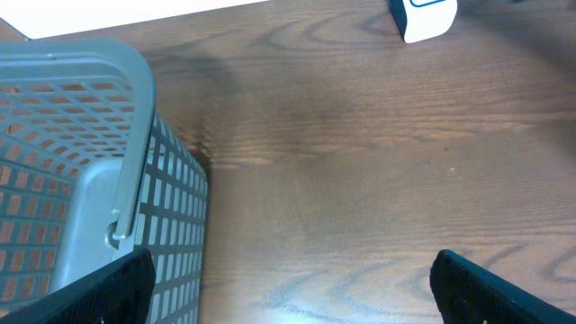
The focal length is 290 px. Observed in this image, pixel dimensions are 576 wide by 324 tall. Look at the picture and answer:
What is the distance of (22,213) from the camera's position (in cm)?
39.9

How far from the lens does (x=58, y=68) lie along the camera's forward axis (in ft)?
0.902

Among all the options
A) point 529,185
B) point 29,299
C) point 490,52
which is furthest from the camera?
point 490,52

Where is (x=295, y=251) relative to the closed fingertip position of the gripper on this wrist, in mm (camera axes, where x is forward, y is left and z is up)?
(366, -9, -107)

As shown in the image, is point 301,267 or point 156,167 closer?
point 156,167

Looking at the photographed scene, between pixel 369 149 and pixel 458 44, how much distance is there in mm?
267

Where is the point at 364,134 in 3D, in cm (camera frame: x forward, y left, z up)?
(50.4, -12.7, 4.8)

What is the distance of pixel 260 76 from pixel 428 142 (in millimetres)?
323

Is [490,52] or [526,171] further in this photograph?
[490,52]

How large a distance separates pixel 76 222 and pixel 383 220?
0.502 metres

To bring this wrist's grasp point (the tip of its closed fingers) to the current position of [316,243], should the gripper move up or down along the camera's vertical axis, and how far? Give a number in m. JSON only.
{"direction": "down", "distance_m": 0.094}

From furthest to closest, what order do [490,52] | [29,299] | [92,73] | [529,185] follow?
[490,52], [529,185], [29,299], [92,73]

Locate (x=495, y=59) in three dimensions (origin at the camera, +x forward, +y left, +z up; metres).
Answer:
(0.521, -0.369, 0.184)

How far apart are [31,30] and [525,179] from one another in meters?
0.989

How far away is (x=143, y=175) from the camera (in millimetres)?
223

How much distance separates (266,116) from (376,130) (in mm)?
195

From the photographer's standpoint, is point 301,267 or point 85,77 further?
point 301,267

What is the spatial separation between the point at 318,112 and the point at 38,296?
1.692 ft

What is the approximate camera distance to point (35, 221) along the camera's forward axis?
418 millimetres

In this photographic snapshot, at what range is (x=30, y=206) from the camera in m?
0.411

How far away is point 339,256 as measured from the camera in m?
0.454

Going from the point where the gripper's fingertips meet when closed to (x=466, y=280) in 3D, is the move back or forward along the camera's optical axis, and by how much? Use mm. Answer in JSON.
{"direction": "back", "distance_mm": 18}

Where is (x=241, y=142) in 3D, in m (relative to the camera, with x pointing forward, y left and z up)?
(0.521, 0.086, 0.035)

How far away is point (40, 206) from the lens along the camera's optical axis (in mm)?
426

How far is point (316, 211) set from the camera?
1.560 feet

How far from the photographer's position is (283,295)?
1.463 ft

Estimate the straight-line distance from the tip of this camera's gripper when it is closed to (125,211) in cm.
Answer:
16.1
